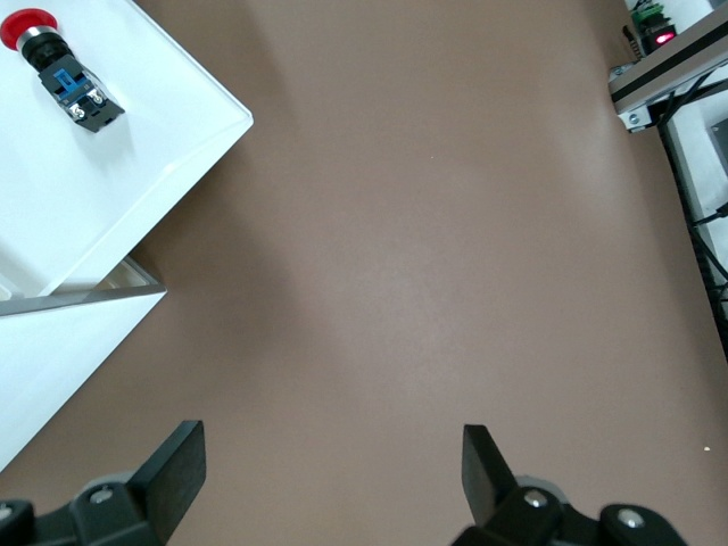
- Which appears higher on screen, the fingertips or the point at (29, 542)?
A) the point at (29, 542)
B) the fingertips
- B
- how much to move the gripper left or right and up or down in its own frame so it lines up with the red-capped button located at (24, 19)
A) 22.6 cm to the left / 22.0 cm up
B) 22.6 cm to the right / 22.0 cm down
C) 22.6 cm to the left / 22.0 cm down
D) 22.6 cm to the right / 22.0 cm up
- A
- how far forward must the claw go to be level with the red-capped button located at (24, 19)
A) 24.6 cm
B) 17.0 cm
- B
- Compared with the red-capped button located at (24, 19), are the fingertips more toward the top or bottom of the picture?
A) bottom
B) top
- A
